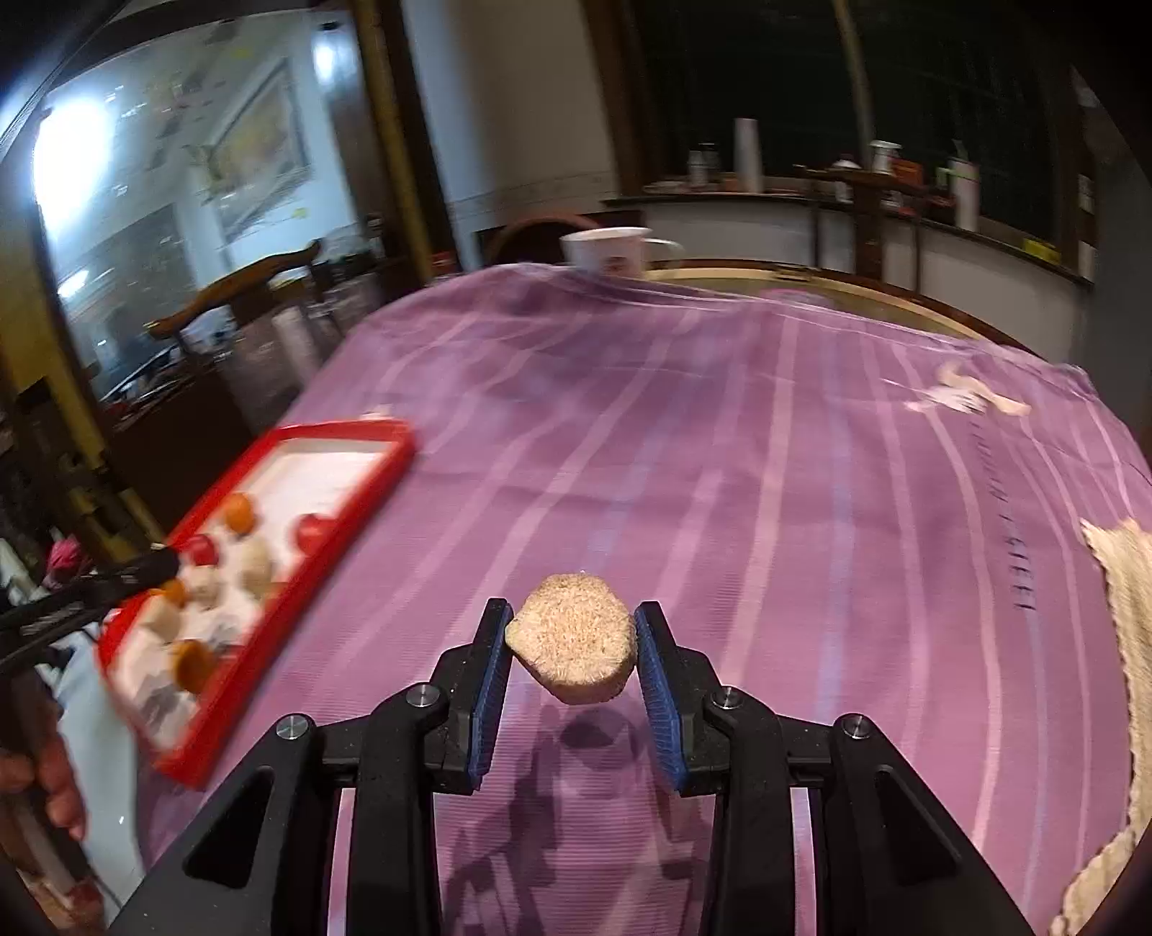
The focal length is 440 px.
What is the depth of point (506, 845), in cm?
12.2
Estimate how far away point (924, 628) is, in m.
0.148
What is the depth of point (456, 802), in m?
0.137
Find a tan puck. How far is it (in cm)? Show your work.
Position in the image: (573, 649)
Edges: (531, 592), (625, 686)
Size in the image = √((625 - 531)² + (686 - 592)²) = 133 px
Actual size ≈ 3.4 cm
Distance = focal length × actual size / size in the image = 440 × 3.4 / 133 = 11.2 cm
